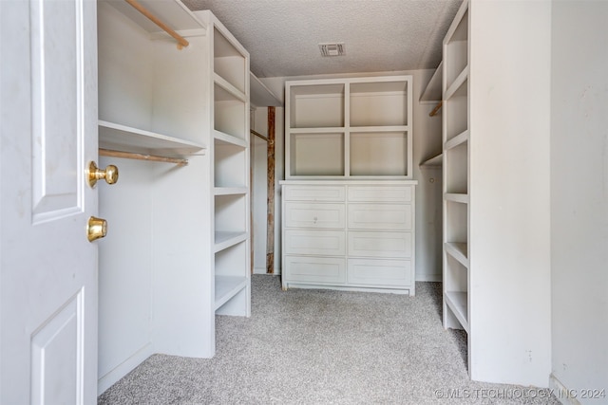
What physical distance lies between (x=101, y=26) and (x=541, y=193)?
218cm

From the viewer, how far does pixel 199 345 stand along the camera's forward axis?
71.9 inches

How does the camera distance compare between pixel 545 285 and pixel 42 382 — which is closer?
pixel 42 382

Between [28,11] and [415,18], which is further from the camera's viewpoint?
[415,18]

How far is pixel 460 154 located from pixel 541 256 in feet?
2.85

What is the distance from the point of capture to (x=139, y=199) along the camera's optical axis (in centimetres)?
177

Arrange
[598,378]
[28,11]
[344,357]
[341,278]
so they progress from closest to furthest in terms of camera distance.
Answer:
1. [28,11]
2. [598,378]
3. [344,357]
4. [341,278]

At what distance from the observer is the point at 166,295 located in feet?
6.11

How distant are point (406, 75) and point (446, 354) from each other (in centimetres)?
247

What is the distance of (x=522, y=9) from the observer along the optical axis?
1.52 metres

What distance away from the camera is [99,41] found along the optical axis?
1481 mm

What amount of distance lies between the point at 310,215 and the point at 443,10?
6.04 ft

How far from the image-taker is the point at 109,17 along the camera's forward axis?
5.04ft

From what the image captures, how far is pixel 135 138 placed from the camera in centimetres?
142

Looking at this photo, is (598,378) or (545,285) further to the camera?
(545,285)

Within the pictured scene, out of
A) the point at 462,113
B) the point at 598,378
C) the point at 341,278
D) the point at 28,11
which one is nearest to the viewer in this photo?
the point at 28,11

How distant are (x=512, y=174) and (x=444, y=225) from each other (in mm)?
724

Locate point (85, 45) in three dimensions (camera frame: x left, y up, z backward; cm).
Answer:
(48, 35, -71)

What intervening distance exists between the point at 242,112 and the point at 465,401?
2.11m

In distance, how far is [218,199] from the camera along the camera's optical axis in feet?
8.34

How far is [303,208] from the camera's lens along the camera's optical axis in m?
3.00

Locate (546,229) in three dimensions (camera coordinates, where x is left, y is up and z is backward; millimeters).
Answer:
(-1133, -124, -1508)

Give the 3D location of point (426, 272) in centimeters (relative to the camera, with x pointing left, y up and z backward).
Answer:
(-127, -73, -336)
